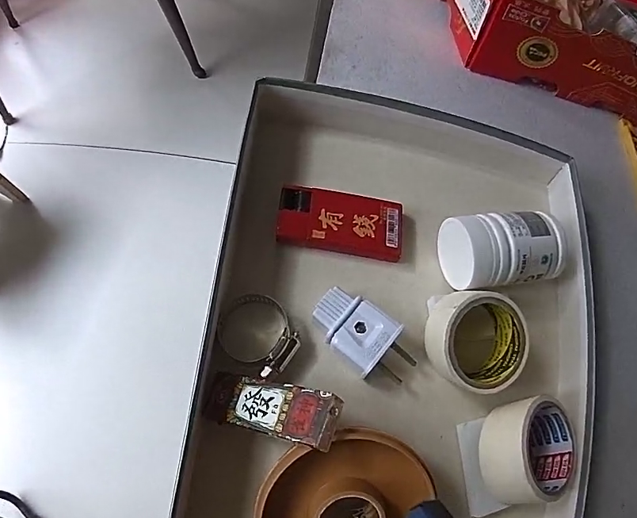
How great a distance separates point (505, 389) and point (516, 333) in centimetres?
4.3

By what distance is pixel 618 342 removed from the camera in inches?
11.26

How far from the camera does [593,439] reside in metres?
0.257

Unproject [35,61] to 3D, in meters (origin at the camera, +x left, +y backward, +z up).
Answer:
(0.646, -0.992, 0.529)

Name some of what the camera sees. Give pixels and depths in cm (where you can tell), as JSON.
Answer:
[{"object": "masking tape roll", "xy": [532, 450]}, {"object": "shallow cream tray", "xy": [577, 270], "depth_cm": 26.7}]

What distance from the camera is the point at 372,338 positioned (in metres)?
0.233

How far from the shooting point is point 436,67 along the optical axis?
0.352 m

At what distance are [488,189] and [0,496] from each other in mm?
801

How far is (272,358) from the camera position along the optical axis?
8.94 inches

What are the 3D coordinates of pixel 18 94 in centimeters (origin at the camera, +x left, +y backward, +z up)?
(65.9, -94.5, 42.7)

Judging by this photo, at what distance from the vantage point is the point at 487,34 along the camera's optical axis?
319 millimetres

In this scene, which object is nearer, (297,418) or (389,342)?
(297,418)

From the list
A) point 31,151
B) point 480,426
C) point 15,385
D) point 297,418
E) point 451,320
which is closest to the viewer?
point 297,418

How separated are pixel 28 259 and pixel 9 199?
0.154m

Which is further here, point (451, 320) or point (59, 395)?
point (59, 395)

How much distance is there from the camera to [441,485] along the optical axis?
0.746ft

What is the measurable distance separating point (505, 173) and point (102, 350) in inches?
26.63

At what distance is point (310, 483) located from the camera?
201 millimetres
